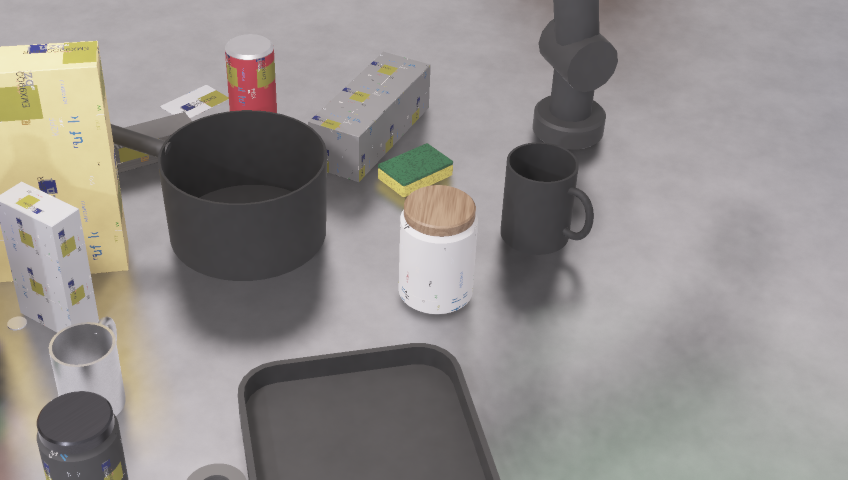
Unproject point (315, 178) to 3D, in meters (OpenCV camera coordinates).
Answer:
(-0.126, -0.072, 1.406)

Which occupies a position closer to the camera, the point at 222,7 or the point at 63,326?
the point at 63,326

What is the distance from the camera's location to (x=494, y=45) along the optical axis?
1.902 m

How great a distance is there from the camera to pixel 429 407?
1278 mm

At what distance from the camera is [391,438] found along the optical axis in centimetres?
124.2

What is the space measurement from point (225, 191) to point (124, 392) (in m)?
0.376

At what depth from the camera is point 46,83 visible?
1.270 metres

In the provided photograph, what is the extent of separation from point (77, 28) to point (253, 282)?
695mm

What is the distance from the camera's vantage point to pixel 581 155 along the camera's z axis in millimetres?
1667

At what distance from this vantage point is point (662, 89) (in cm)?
181.3

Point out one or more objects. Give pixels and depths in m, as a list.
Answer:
- jar [80,439]: 1.064 m
- box [47,258]: 1.280 m

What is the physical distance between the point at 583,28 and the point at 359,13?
512 mm

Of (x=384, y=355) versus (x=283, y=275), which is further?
(x=283, y=275)

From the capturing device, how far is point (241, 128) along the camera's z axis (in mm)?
1528

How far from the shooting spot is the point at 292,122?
1507 millimetres

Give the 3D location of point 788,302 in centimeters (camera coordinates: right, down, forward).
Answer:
(43.4, 7.4, 143.7)

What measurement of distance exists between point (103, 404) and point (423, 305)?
0.416 meters

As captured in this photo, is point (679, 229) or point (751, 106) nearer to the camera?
point (679, 229)
